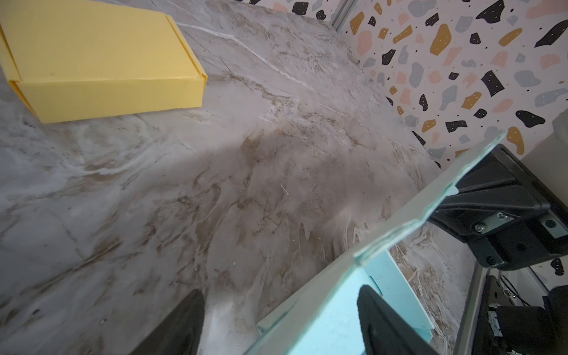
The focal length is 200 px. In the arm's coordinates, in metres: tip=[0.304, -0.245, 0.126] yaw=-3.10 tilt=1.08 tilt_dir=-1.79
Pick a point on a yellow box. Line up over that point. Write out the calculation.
Yellow box: at (93, 59)
Going straight down, the gripper lands at: (223, 311)
Offset right in the picture ~ -0.154 m
Offset up in the picture ~ 0.182 m
Picture right, in the arm's axes = (cos(yaw), sin(yaw)) = (cos(-3.10), sin(-3.10)) = (-0.999, -0.042)
Picture up, in the arm's axes = (-sin(yaw), cos(yaw)) = (0.042, -0.999)
Move = offset right * picture right + offset up * picture up = -0.154 * (-0.999, -0.042) + 0.182 * (0.042, -0.999) = (0.161, -0.175) m
New position = tip + move = (0.304, -0.245) + (0.161, -0.175) = (0.465, -0.420) m
Length of the move = sqrt(0.161**2 + (-0.175)**2) = 0.238 m
Lined up before the move (within 0.02 m)? 0.238 >= 0.02, so no
